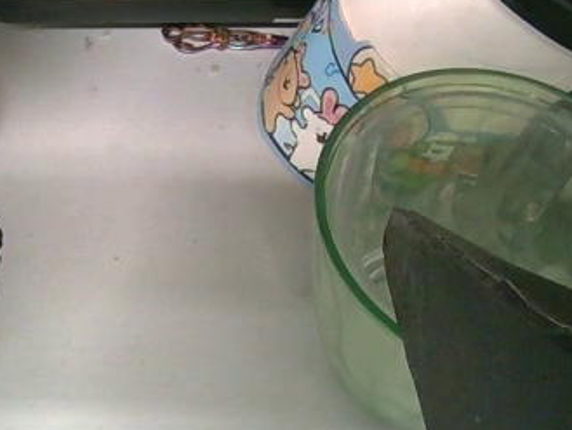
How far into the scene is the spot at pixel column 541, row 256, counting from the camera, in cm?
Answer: Estimated at 20.6 centimeters.
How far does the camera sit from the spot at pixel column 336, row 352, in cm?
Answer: About 20.3 centimeters from the camera.
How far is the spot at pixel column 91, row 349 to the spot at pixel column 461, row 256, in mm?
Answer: Roughly 151 millimeters in a straight line.
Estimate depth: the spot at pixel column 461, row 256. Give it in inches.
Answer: It's 4.7 inches away.
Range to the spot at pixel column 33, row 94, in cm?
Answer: Roughly 28.5 centimeters.
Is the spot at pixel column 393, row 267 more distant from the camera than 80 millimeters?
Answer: Yes
